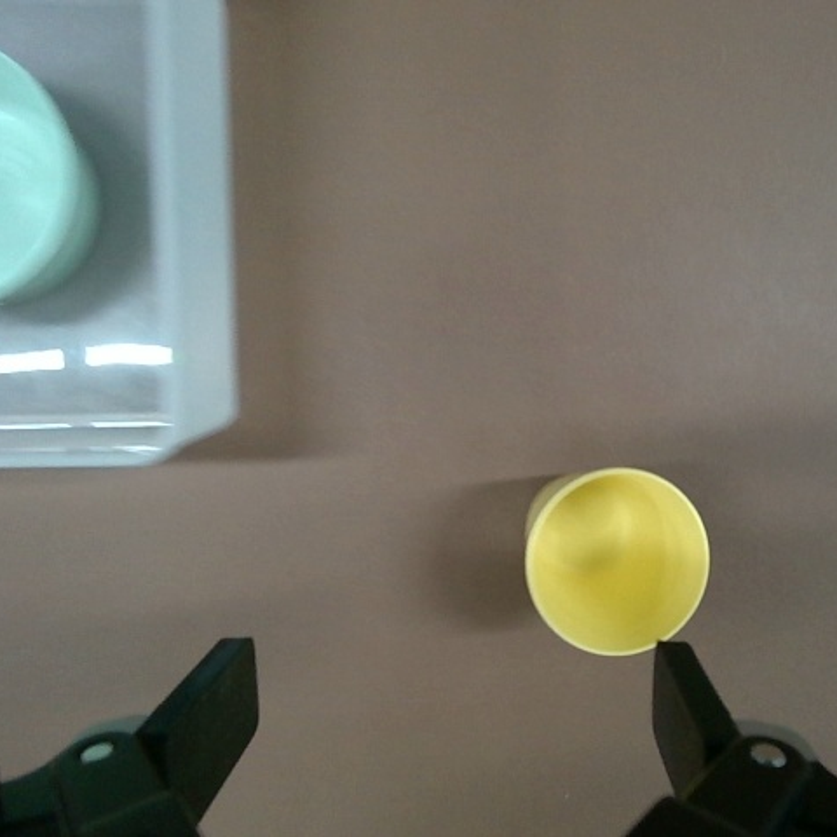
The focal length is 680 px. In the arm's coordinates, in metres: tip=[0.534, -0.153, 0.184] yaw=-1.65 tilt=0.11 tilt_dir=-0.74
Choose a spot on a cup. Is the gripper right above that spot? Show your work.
Cup: pixel (618, 541)
Spot straight below the gripper: (454, 545)
Error right in the picture ≈ 0.085 m
Error up in the picture ≈ 0.001 m
Picture right, in the arm's axes = (cos(yaw), sin(yaw)) = (cos(-1.65), sin(-1.65)) = (-0.079, -0.997)
Picture up, in the arm's axes = (-sin(yaw), cos(yaw)) = (0.997, -0.079)
Move = error right · picture right + error up · picture up = 0.085 · (-0.079, -0.997) + 0.001 · (0.997, -0.079) = (-0.006, -0.085) m
Goal = tip + move = (0.534, -0.153) + (-0.006, -0.085) = (0.528, -0.238) m
Length of the move = √((-0.006)² + (-0.085)²) = 0.085 m
Lined up (within 0.02 m)? 0.085 ≥ 0.02, so no
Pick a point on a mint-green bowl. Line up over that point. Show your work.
Mint-green bowl: pixel (16, 204)
Spot straight below the gripper: (454, 545)
Error right in the picture ≈ -0.211 m
Error up in the picture ≈ 0.175 m
Picture right, in the arm's axes = (cos(yaw), sin(yaw)) = (cos(-1.65), sin(-1.65)) = (-0.079, -0.997)
Picture up, in the arm's axes = (-sin(yaw), cos(yaw)) = (0.997, -0.079)
Move = error right · picture right + error up · picture up = -0.211 · (-0.079, -0.997) + 0.175 · (0.997, -0.079) = (0.191, 0.197) m
Goal = tip + move = (0.534, -0.153) + (0.191, 0.197) = (0.725, 0.044) m
Length of the move = √(0.191² + 0.197²) = 0.274 m
Lined up before the move (within 0.02 m)? 0.274 ≥ 0.02, so no
